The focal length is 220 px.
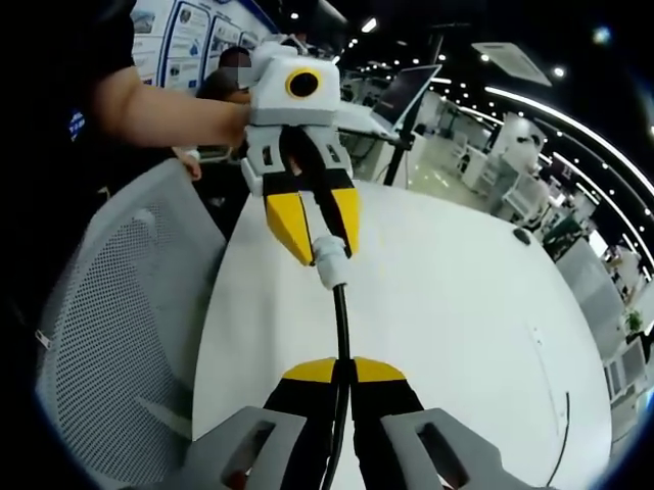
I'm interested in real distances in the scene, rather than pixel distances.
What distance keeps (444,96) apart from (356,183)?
577.7 centimetres

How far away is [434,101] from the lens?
391.5 cm

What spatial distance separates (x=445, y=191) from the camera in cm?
277.4

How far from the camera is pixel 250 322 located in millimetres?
233

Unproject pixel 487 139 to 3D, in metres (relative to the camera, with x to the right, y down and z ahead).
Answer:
(3.470, -2.591, 3.493)

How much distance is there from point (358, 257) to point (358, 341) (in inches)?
5.77

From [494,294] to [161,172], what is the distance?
24.05 inches

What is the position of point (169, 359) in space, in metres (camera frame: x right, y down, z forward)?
(-0.179, 0.115, 0.162)

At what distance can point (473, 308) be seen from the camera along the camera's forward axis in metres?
0.322

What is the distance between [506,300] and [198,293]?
0.567 m

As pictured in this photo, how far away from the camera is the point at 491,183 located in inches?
107.74

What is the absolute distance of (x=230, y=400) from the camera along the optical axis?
0.161 meters

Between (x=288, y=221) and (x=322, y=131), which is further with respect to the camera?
(x=322, y=131)

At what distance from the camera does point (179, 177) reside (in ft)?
0.746

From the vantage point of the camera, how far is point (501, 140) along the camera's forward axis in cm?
276.2

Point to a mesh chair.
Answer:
[122, 307]

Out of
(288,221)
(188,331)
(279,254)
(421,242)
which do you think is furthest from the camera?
(421,242)

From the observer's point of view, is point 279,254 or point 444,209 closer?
point 279,254
